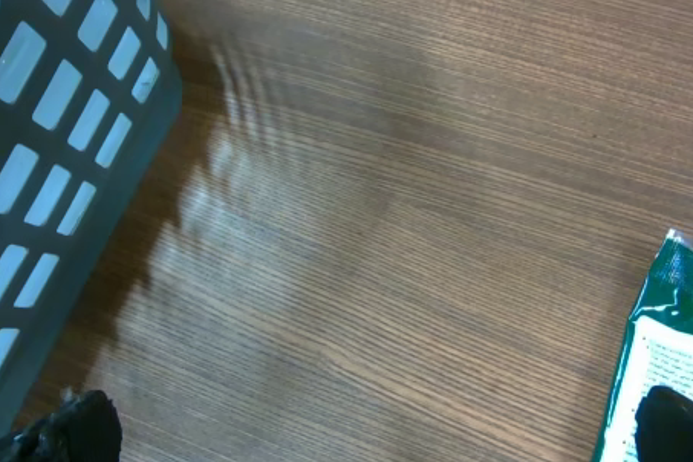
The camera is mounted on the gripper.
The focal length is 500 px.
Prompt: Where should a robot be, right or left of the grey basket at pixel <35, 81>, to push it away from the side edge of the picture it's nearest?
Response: left

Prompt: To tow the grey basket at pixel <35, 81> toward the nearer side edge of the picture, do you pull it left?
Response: yes

